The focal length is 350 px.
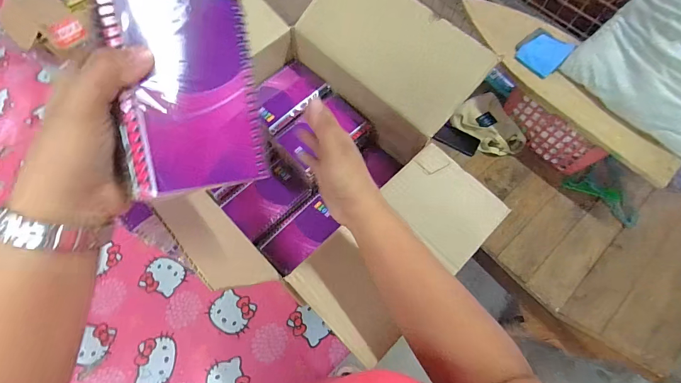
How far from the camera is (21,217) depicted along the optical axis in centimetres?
21.4

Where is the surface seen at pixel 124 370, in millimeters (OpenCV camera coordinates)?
(-386, 318, 630)

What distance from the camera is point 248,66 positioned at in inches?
10.53

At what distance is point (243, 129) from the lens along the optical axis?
0.265m

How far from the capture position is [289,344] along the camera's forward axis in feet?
2.157

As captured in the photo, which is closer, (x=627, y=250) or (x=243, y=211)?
(x=243, y=211)

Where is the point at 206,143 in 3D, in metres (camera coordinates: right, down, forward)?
(-0.094, -0.034, 0.249)

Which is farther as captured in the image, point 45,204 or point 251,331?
point 251,331

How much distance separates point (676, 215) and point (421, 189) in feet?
3.337

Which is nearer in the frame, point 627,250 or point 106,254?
point 106,254

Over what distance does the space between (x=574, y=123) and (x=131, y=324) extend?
3.968ft

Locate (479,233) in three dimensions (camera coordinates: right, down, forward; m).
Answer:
(0.178, 0.054, 0.452)

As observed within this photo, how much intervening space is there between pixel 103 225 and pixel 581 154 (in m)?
1.229

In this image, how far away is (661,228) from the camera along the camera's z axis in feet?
3.373

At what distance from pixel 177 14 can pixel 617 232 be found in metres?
1.303

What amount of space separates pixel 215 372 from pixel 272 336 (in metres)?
0.115

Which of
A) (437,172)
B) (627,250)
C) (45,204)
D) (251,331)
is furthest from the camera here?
(627,250)

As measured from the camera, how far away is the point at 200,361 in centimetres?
64.2

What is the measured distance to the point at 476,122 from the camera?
1.217 metres

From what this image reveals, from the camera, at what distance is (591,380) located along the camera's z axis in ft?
4.108

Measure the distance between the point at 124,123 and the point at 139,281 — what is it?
1.920 ft

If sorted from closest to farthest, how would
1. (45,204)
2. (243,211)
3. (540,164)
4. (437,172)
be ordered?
(45,204) → (437,172) → (243,211) → (540,164)

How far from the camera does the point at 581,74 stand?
3.398ft
